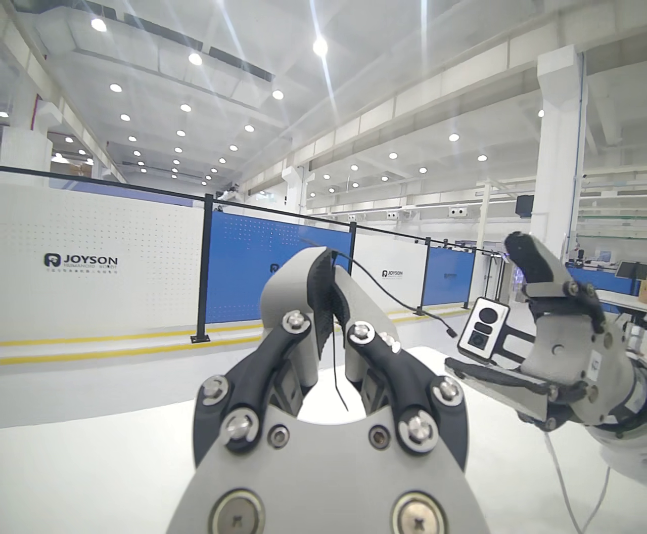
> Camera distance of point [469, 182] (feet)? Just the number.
20.8
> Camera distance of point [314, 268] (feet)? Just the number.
0.4
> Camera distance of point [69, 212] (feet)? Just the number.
4.8
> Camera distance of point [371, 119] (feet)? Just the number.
17.4
